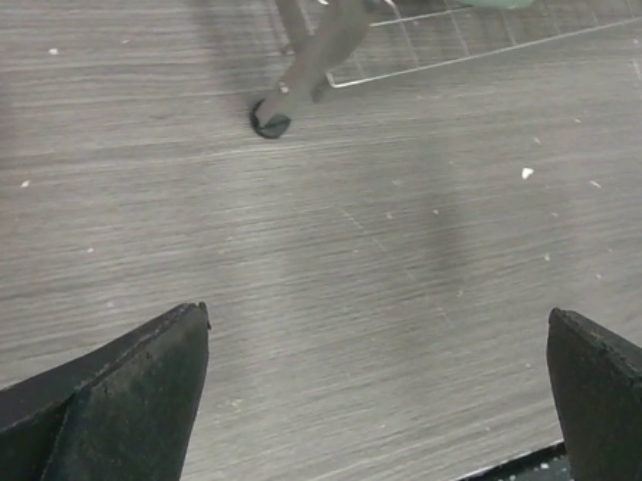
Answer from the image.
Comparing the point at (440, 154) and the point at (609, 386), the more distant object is the point at (440, 154).
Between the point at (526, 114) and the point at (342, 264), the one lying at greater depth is the point at (526, 114).
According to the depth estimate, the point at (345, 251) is 38 cm from the camera.
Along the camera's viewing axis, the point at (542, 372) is 42 cm out.
